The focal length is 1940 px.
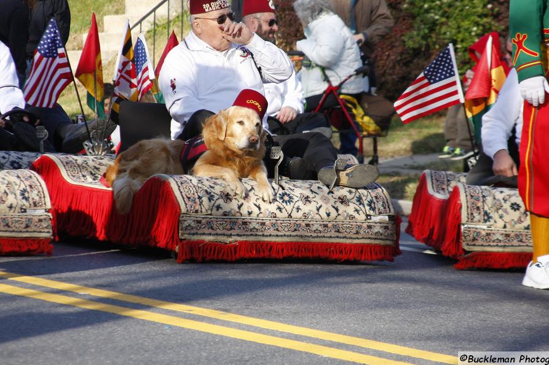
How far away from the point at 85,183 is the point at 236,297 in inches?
165

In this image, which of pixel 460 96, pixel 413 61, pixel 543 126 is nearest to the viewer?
pixel 543 126

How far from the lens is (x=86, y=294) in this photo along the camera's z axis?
9.53 m

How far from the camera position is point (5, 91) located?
17877mm

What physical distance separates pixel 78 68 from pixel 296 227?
6.09m

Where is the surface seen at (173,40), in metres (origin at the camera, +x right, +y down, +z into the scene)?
(-0.98, -1.37, 18.73)

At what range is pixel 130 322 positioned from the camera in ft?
27.2

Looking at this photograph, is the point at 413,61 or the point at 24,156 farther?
the point at 413,61

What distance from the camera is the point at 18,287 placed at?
31.8ft

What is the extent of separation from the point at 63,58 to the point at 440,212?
6.16 m

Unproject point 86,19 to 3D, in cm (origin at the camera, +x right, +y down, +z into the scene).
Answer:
(-373, -323, 3856)

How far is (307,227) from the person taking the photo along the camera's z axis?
12399 mm

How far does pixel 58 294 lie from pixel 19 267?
1.67 metres

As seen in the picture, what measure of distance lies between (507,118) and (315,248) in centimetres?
185

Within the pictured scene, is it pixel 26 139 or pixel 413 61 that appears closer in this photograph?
pixel 26 139

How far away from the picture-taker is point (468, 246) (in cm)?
1253

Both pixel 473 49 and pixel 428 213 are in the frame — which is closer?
pixel 428 213

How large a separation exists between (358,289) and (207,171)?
7.68 ft

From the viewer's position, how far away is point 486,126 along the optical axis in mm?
13271

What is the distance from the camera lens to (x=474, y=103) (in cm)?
1700

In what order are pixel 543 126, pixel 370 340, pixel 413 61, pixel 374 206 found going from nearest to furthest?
pixel 370 340
pixel 543 126
pixel 374 206
pixel 413 61

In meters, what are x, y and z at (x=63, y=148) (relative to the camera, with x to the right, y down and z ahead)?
(-2.00, -0.32, 18.41)

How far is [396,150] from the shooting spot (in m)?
27.8
